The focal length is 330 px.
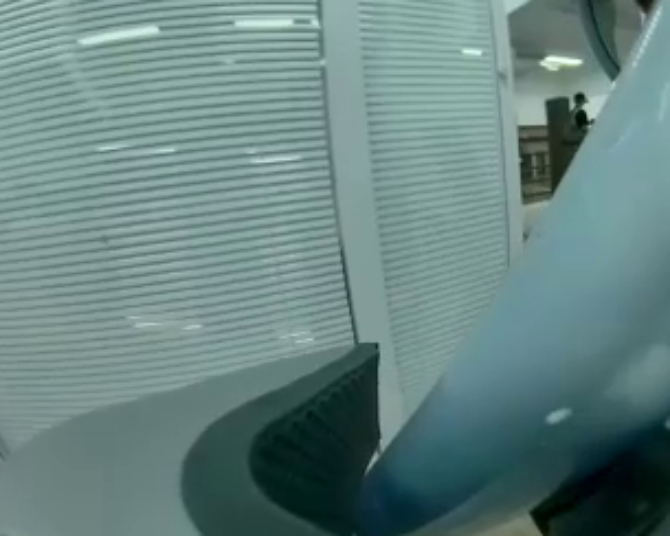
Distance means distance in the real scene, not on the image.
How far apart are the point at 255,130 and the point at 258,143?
3.2 cm

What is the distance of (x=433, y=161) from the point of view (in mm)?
841

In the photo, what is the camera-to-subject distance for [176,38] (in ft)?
2.17

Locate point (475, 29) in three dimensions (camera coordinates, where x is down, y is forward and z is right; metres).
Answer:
(-0.687, 0.736, 0.380)

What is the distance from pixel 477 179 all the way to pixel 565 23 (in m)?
3.96

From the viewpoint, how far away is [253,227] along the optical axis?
822 mm

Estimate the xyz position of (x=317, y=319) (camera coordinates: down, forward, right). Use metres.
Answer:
(0.137, 0.916, -0.048)

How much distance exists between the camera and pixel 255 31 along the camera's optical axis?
0.68 m

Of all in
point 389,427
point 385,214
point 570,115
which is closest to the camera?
point 385,214

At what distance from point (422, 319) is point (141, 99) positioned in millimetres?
929

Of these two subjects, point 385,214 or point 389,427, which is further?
point 389,427

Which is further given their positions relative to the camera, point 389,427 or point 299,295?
point 389,427

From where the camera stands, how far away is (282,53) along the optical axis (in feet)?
2.31

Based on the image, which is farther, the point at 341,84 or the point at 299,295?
the point at 299,295

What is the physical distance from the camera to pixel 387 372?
99.8 cm

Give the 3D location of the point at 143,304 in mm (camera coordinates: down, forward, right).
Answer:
(104, 845, -479)

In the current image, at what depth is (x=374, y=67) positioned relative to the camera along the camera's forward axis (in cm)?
74.3

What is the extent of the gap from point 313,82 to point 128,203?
0.53 meters

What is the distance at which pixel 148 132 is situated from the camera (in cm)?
72.4

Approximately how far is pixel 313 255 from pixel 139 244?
0.42m

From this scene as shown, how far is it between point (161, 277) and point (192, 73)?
0.49 metres

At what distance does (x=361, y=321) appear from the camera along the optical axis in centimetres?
93.7

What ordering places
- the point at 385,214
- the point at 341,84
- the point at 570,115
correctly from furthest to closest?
the point at 570,115 > the point at 385,214 > the point at 341,84
